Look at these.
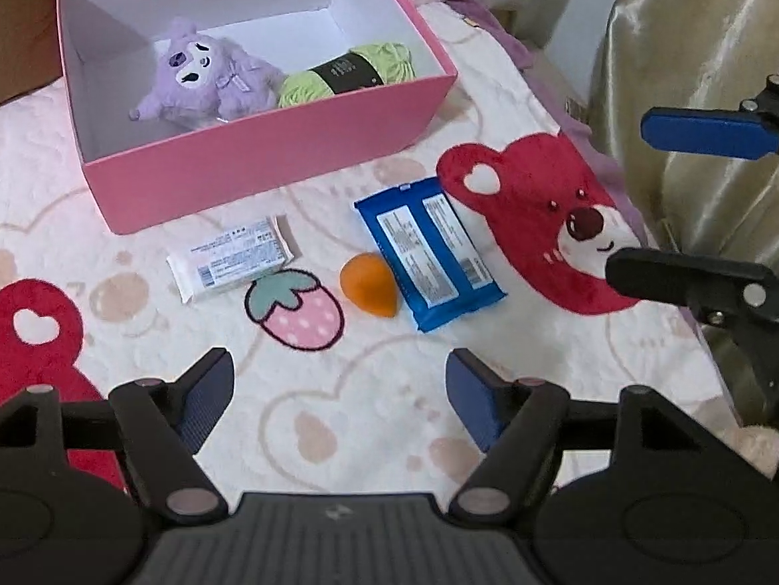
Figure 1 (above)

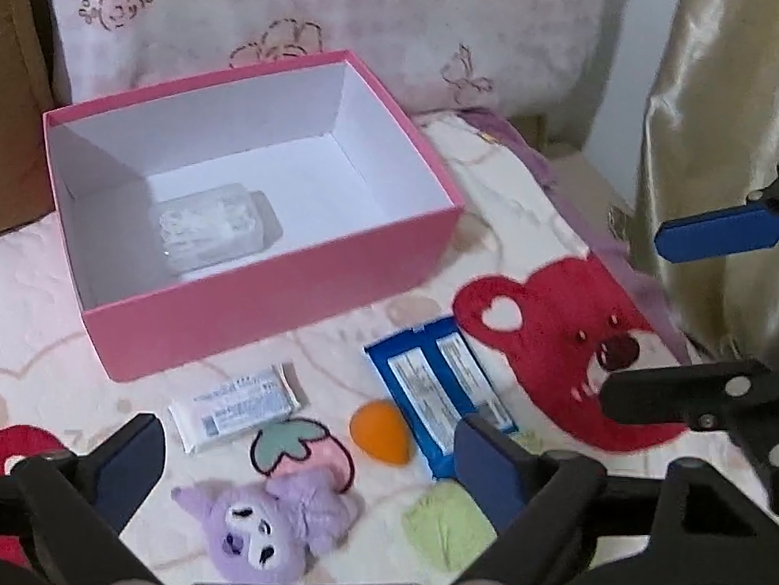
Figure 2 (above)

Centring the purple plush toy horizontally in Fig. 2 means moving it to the right.
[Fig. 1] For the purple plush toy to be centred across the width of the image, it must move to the right.
